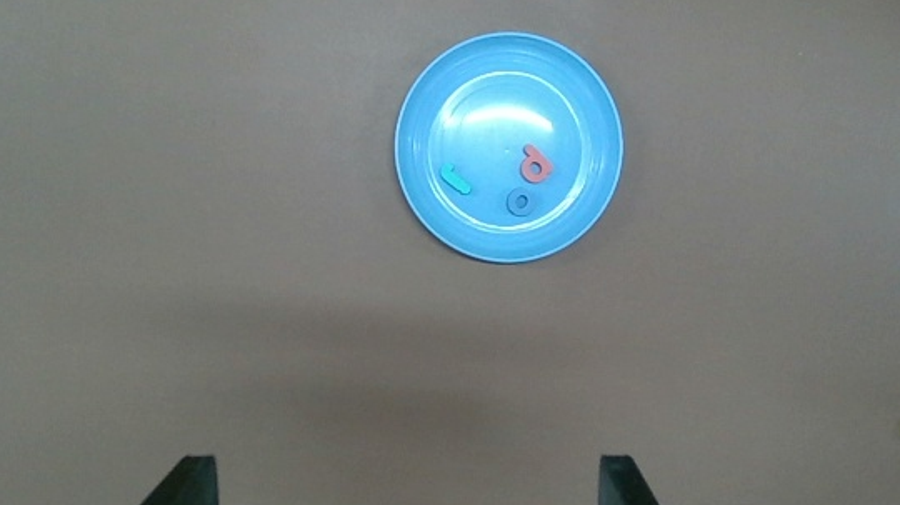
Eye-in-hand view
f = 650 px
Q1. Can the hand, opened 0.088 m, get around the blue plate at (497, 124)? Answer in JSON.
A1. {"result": false}

